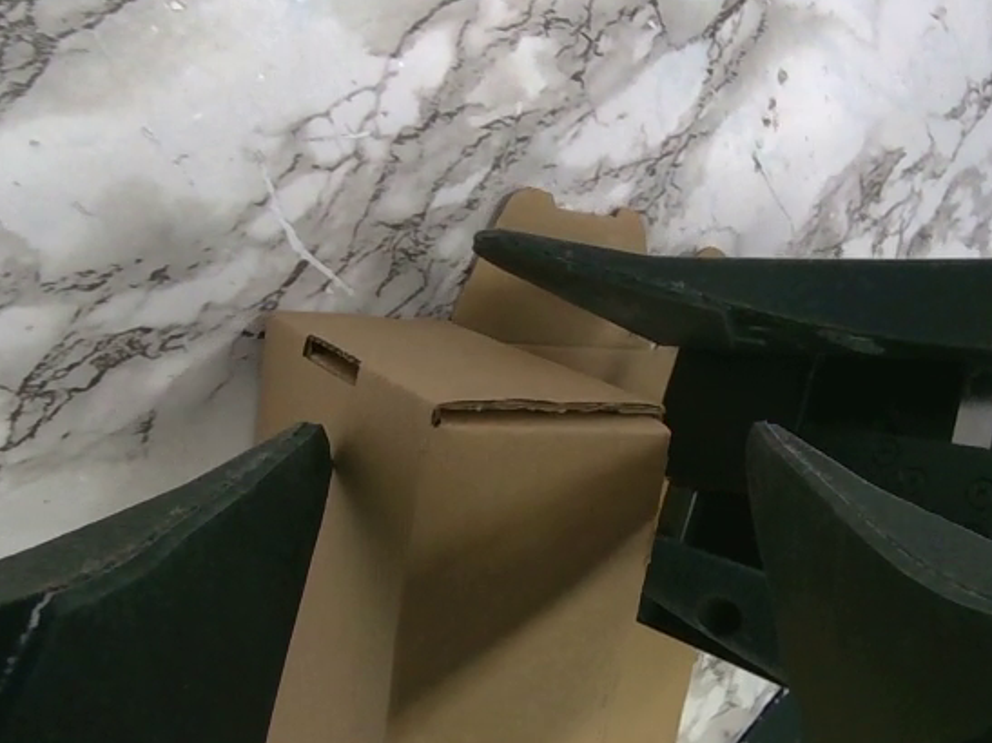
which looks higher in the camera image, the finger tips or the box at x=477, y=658 the finger tips
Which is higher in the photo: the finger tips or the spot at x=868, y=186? the spot at x=868, y=186
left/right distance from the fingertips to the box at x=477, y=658 left: 1.0 cm
